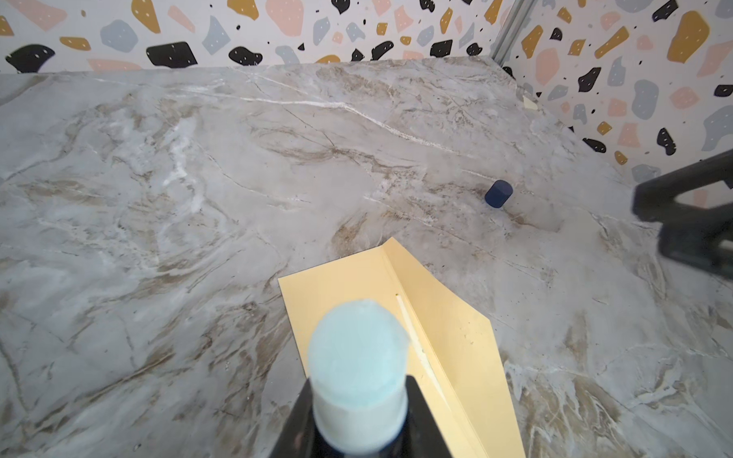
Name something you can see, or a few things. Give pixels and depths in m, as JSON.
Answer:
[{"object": "glue stick", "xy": [359, 363], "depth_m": 0.059}]

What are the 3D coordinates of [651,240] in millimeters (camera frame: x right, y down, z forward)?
(408, 16, 391)

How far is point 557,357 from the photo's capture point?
263 mm

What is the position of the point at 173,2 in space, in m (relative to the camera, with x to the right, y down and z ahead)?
(-0.251, -0.275, 0.364)

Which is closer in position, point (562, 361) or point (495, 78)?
point (562, 361)

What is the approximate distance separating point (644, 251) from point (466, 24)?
1.654 feet

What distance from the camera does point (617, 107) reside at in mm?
513

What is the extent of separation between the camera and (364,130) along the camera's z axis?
398 mm

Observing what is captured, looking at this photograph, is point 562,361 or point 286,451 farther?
point 562,361

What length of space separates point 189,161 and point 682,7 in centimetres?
72.6

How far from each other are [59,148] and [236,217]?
0.196 m

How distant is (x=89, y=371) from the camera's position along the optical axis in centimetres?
18.7

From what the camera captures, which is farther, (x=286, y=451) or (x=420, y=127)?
(x=420, y=127)

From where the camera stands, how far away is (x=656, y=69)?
18.20 inches

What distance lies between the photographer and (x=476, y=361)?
243 millimetres

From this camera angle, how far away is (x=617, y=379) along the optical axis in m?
0.263

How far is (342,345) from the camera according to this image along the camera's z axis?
0.200ft

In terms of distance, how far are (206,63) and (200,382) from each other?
0.432 m
